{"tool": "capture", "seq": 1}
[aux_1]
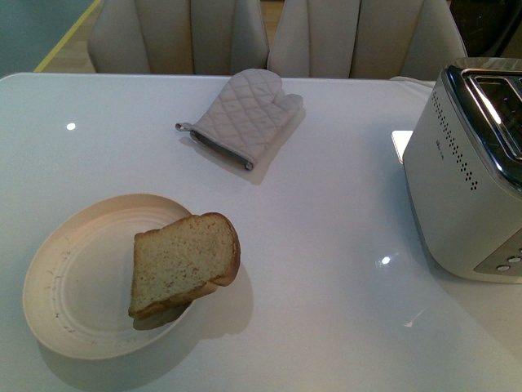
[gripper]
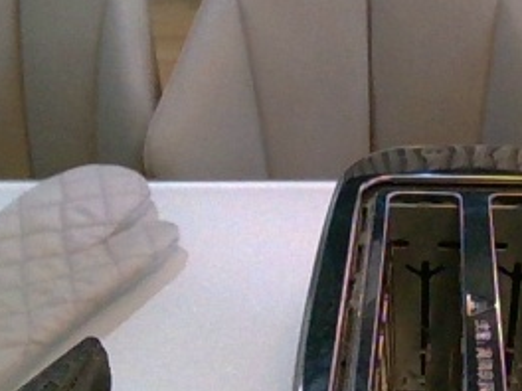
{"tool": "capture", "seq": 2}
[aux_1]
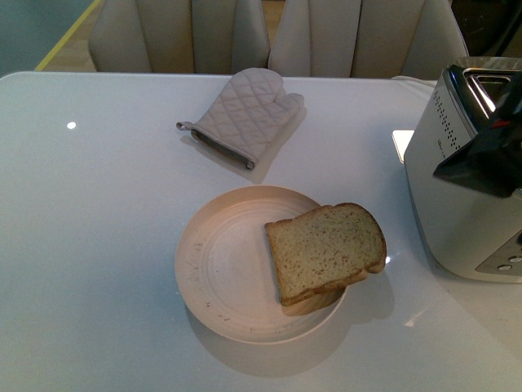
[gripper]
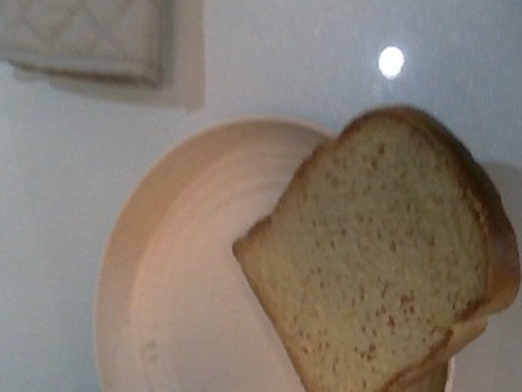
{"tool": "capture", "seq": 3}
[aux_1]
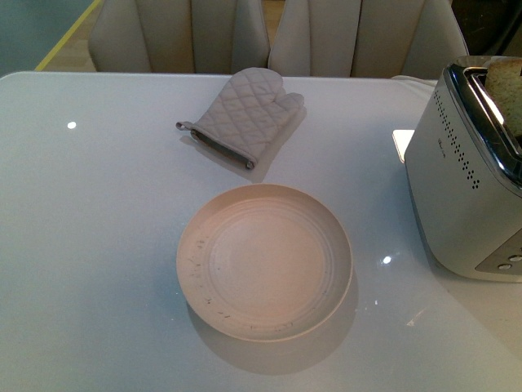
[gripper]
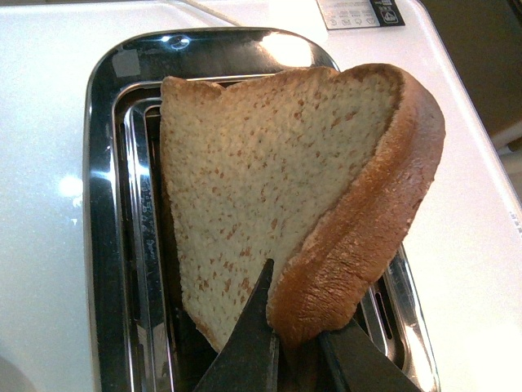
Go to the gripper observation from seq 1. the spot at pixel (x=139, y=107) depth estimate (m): 0.906
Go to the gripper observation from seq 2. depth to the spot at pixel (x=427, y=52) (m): 0.338
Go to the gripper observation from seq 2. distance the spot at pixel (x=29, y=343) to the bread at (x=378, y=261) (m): 0.312
